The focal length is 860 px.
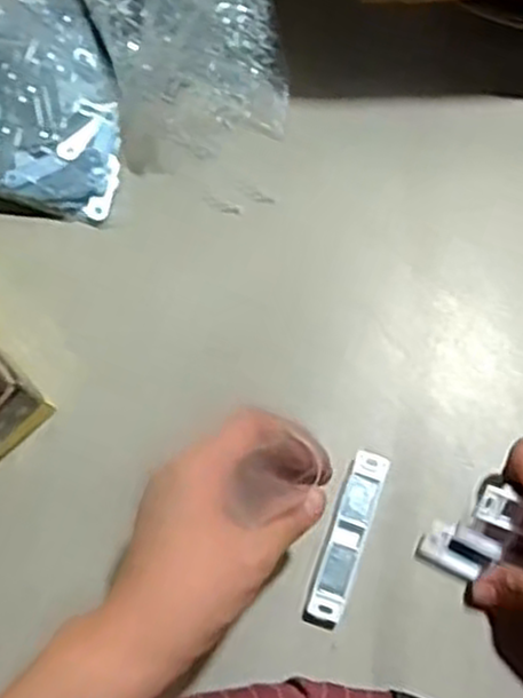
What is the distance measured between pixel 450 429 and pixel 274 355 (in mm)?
125

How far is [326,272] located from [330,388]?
77 millimetres

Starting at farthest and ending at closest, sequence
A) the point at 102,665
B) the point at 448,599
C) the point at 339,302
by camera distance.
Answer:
the point at 339,302 > the point at 448,599 > the point at 102,665

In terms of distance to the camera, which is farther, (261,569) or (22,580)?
(22,580)

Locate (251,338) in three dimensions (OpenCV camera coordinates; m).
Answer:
(-0.006, -0.008, 0.578)

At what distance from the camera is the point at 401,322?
0.568 m

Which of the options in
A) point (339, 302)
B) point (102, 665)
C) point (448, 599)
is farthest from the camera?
point (339, 302)

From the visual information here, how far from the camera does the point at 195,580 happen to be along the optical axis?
0.409 meters

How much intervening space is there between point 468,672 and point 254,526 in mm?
179

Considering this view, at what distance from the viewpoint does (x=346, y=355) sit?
22.50 inches

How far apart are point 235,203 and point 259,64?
10.8 centimetres

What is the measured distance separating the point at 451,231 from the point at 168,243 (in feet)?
0.630

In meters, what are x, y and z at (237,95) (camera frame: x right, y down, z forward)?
(-0.018, -0.182, 0.602)

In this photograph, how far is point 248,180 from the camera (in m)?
0.589

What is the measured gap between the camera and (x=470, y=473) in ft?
1.751

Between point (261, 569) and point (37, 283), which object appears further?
point (37, 283)

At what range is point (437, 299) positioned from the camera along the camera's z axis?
0.567m

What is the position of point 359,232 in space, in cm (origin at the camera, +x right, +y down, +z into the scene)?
(6.7, -7.9, 57.4)

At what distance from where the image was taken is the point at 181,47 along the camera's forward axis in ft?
1.931

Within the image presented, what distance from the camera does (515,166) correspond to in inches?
22.06

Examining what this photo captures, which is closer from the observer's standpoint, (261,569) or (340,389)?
(261,569)

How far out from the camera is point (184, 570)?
41.0 cm

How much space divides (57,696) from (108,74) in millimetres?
381
